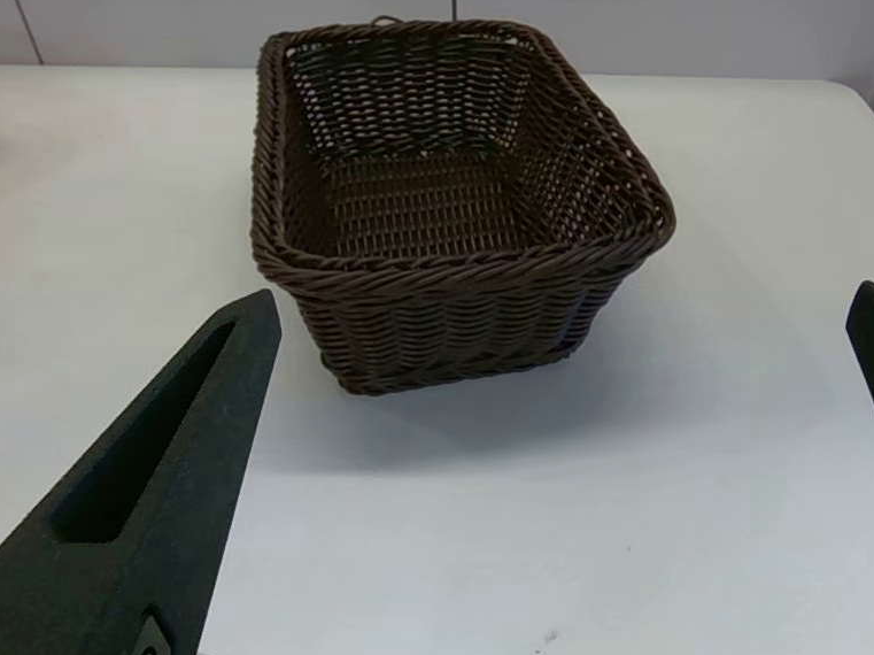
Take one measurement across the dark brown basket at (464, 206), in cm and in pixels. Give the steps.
True size ≈ 19.7 cm
Opposite edges: (252, 215), (664, 192)
Apparent size = √((664 - 252)² + (215 - 192)²) = 413 px
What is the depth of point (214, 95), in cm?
69.7
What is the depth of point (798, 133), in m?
0.646
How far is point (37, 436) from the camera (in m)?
0.364
